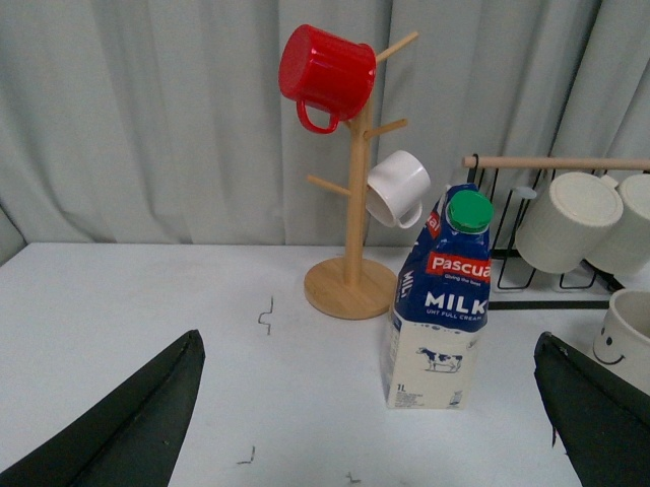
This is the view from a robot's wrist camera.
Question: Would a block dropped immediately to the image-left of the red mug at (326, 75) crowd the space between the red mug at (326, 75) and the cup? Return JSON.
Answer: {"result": "no"}

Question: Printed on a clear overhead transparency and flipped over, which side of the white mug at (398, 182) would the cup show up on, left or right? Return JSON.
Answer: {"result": "left"}

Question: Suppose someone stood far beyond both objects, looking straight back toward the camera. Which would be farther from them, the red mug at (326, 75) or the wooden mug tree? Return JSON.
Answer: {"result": "the red mug"}

